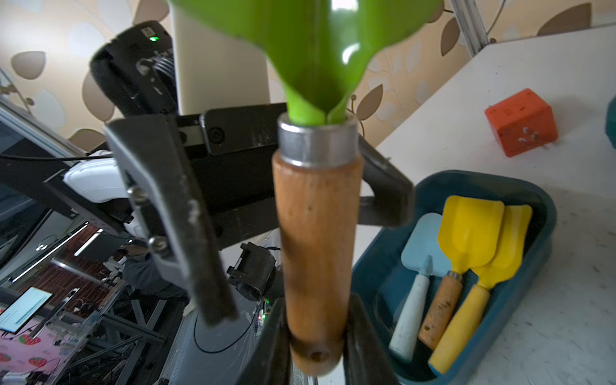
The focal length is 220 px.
**Could you work out the 3D offset from the gripper's fingertips to the wooden handle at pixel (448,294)? Three numbers please, in centimeters, along the camera axes: x right, y down, z forward.**
(15.8, 6.6, 15.9)

